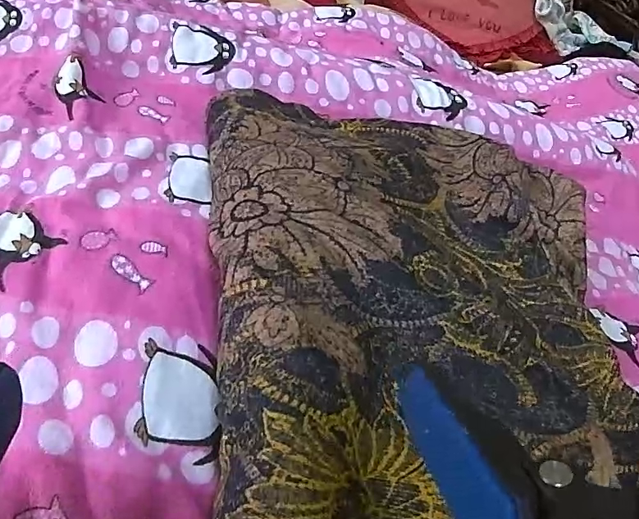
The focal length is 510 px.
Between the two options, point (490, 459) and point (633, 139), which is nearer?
point (490, 459)

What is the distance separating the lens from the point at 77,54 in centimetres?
29.8

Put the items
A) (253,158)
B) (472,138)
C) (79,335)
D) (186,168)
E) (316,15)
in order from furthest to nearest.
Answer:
(316,15)
(472,138)
(186,168)
(253,158)
(79,335)

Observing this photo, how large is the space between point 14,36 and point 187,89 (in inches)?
5.82

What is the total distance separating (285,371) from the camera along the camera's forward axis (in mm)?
171

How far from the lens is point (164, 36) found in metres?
0.337

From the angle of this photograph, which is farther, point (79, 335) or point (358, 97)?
point (358, 97)

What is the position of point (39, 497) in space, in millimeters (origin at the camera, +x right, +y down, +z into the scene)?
(-91, 85, 140)

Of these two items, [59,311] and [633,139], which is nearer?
[59,311]

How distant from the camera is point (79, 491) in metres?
0.148

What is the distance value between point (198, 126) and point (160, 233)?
0.101 meters

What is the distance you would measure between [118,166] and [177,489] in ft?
0.587

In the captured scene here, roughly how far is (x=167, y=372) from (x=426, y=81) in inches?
12.07

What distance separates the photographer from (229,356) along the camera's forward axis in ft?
0.596

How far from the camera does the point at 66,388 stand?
17.3 centimetres

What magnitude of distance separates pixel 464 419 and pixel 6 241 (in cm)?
21.8

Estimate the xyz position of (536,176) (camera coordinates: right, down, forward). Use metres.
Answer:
(0.142, -0.050, 0.300)

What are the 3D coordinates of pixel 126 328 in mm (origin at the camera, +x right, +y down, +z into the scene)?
(-79, 30, 198)

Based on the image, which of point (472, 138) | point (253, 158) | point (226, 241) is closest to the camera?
point (226, 241)

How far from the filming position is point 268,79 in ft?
1.145

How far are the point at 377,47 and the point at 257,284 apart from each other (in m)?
0.432

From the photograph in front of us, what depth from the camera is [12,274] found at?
19.8 centimetres

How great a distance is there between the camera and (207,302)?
22.5cm
